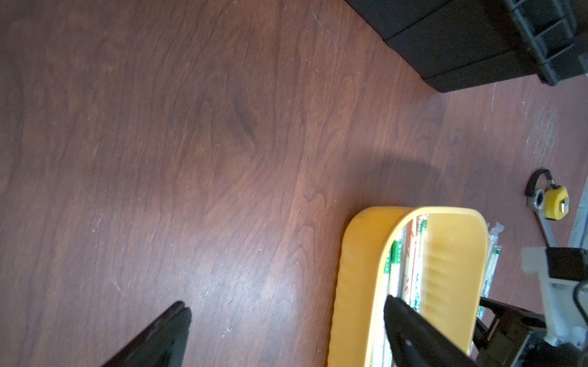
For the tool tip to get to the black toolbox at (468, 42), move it 15.3 cm to the right, 11.2 cm up and 14.8 cm forward.
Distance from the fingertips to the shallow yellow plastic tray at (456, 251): 25.4 cm.
